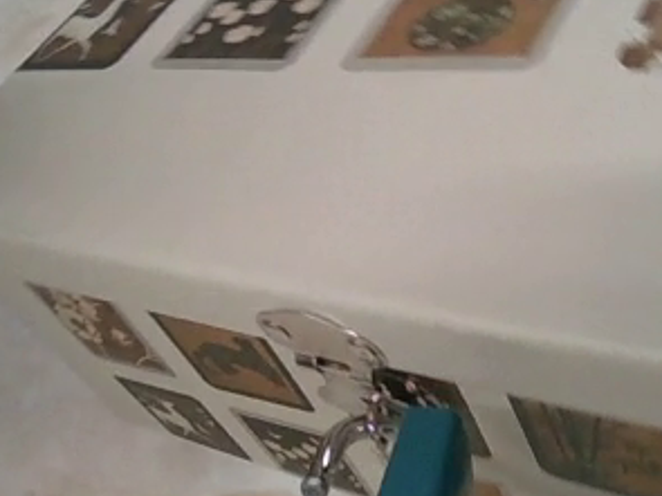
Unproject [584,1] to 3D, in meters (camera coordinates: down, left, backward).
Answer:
(-0.039, -0.041, -0.141)

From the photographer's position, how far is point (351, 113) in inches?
5.75

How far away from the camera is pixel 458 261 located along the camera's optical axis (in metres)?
0.114

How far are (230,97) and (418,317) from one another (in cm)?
7.2

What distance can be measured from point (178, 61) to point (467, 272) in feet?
0.320

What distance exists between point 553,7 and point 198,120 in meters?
0.066

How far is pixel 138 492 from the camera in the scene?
223 millimetres

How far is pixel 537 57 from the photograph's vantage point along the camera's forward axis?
5.35 inches

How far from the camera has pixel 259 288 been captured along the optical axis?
129 mm

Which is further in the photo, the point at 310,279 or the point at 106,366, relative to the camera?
the point at 106,366

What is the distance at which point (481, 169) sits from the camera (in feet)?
0.404

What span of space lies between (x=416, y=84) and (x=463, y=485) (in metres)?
0.068

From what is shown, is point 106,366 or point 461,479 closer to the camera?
point 461,479

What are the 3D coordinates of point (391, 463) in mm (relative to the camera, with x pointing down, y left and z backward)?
(25, -7, -103)

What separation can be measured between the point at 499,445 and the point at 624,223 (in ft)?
0.140

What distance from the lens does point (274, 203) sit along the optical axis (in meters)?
0.138

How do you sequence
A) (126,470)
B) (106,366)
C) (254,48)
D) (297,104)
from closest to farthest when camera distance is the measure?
(297,104) → (254,48) → (106,366) → (126,470)

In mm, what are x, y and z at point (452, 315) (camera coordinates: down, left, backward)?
(8, -15, -109)

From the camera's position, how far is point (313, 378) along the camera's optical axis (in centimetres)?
14.6

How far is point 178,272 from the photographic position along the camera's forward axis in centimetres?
13.9

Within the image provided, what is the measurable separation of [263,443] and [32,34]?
35.5 cm

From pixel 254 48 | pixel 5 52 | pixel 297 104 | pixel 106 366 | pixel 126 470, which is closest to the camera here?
pixel 297 104

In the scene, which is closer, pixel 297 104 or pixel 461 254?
pixel 461 254
